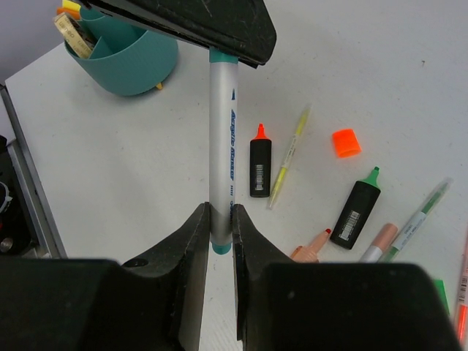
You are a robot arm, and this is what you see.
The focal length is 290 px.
Straight-line distance, gripper fingertips to the orange cap located at [346, 146]? Round it. Don't use digits.

Twenty-four centimetres

How far does the TCP still need to travel forward to reach the level of the peach-and-white pen located at [387, 234]? Round it. Don't use digits.

Six centimetres

With 11 centimetres more along my pointing direction, would I still be short of the yellow pen located at [304, 116]? Return a boolean.

True

Determine whether the yellow pen located at [304, 116] is positioned to the right of the gripper in the frame. Return a boolean.

True

Do we move right or left to line up with the peach-and-white pen located at [387, 234]?

Right

